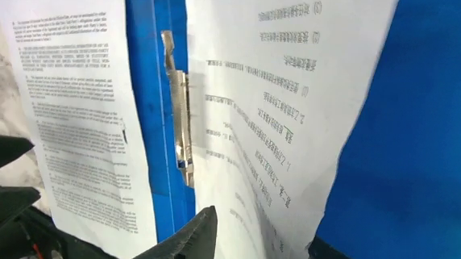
How far must I push the gripper forward so the fingertips line up with the metal clip seen at x=178, y=77 in cm? -> Roughly 12.3 centimeters
How far is the sheet seen at x=63, y=25 in front of your fingers, counting only the gripper's forward direction in cm? -> Roughly 23.6 centimeters
The metal clip seen at x=178, y=77 on the left side of the tool? Answer yes or no. -> Yes
how far left or right do the fingers have to go to be in line with the sheet seen at x=63, y=25
I need it in cm. -> Left 19.1 centimeters
